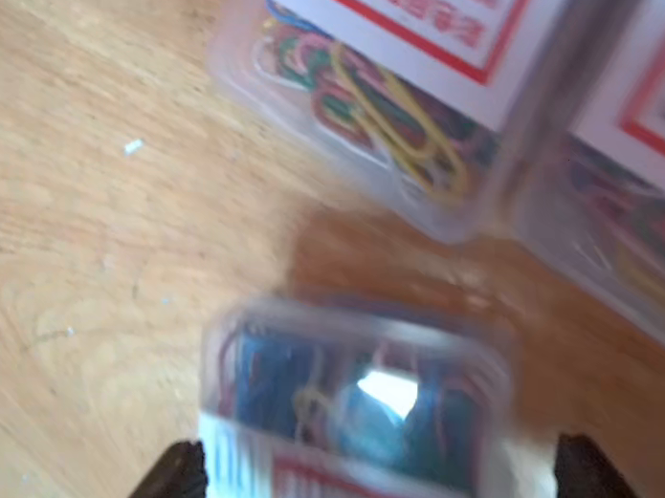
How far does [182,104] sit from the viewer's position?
0.450 feet

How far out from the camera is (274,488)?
111 millimetres

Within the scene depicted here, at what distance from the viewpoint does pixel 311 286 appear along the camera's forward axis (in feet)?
0.433

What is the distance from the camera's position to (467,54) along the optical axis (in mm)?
85

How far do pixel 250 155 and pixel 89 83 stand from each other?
0.046 m

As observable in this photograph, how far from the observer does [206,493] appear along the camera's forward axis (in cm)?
10.5

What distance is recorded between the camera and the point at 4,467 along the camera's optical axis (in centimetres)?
19.3

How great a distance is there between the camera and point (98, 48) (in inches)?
5.69

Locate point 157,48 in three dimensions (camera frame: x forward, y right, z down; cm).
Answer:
(13.7, -3.8, -4.1)

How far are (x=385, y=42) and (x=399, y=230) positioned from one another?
0.038 meters

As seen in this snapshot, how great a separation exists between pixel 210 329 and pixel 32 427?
0.067 m

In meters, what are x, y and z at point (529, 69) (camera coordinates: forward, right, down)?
(0.081, 0.026, -0.022)

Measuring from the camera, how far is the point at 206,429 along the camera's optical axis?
0.401 ft

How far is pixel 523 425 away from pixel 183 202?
0.080 meters

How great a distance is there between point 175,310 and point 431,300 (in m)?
0.061

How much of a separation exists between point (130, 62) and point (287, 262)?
0.055 metres

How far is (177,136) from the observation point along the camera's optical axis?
139mm

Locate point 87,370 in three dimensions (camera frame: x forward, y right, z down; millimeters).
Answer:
(169, -58, 25)
